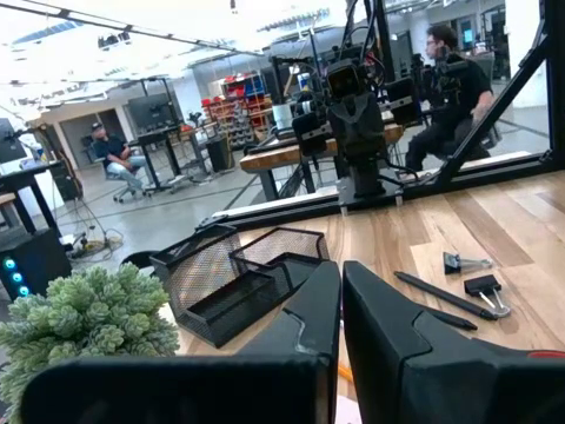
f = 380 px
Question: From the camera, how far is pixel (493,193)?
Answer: 64.9 cm

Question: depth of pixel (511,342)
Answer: 32.2 cm

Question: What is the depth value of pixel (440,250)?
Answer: 51.4 cm

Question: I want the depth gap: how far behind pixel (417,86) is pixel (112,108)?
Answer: 447.0 cm

